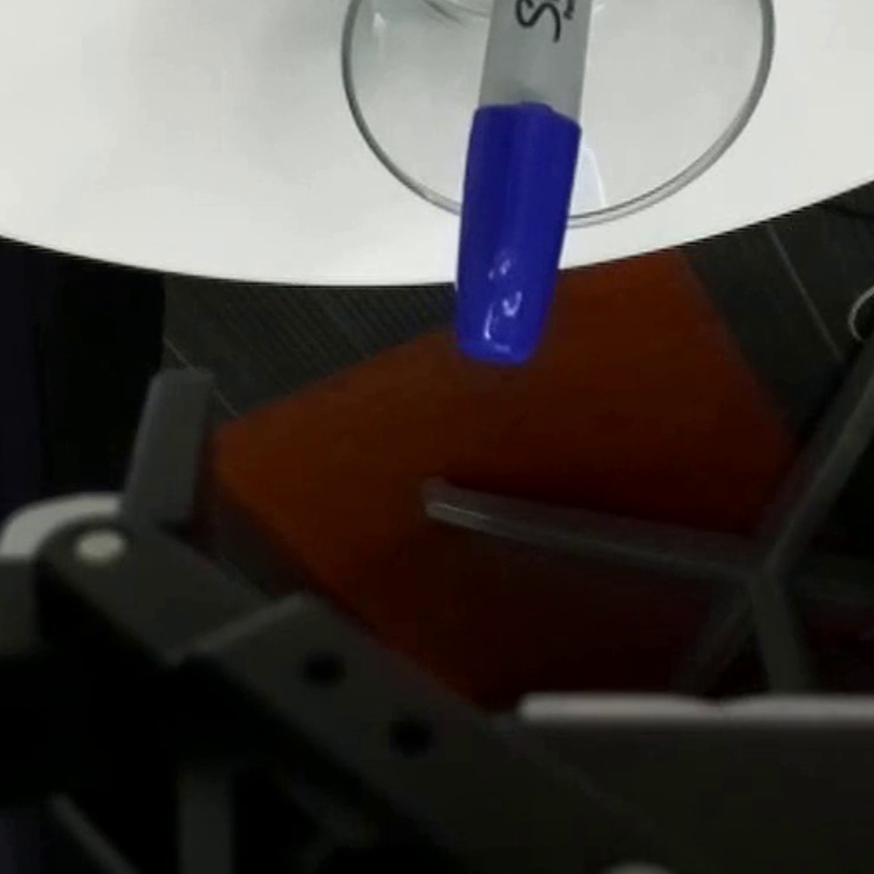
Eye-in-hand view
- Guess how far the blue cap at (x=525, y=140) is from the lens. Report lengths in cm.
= 25.6
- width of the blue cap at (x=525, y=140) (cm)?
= 2.0
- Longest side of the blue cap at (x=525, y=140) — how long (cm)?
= 5.3
